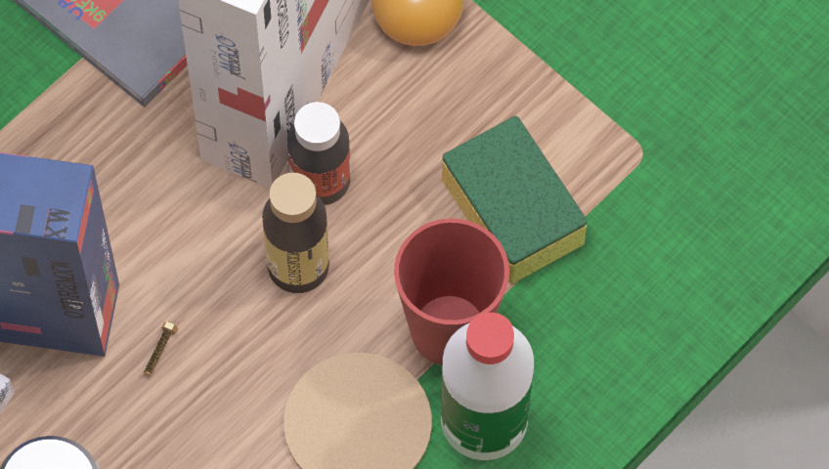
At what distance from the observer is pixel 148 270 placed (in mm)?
2125

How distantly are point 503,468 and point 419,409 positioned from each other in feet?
0.226

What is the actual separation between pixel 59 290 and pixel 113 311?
115 millimetres

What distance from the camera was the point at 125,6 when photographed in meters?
2.188

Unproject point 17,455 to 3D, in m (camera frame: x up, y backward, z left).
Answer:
(-0.139, -1.942, 0.249)

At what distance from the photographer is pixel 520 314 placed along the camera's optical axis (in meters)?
2.114

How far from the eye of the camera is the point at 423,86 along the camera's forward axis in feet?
7.155

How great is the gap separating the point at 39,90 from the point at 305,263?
24.9 cm

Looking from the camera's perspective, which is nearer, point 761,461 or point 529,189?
point 529,189

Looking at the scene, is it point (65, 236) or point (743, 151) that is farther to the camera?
point (743, 151)

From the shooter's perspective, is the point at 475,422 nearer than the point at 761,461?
Yes

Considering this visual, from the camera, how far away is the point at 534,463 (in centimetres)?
207.1

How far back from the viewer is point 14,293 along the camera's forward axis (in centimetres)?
201.5

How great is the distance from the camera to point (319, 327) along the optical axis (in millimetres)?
2108

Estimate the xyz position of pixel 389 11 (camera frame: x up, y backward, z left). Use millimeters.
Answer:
(155, -2151, 17)

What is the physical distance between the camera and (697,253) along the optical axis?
2.132m

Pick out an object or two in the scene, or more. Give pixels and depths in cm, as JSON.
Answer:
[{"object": "coaster", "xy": [357, 415], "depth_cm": 207.9}]

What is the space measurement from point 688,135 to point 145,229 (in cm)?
38.4
